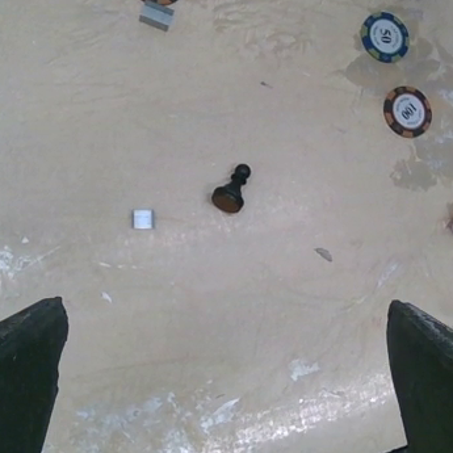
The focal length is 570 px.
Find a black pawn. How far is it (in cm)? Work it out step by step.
Position in the image: (226, 197)
Edge pixels: (220, 208), (248, 176)
Size in pixels = √((248 − 220)² + (208 − 176)²) = 43 px
Actual size ≈ 2.9 cm
Depth = focal length × actual size / size in pixels = 570 × 2.9 / 43 = 38.4 cm
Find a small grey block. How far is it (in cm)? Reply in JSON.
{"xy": [156, 16], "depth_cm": 37.5}
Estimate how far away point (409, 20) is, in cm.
43.7
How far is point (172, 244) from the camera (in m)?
0.361
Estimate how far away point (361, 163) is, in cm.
40.8
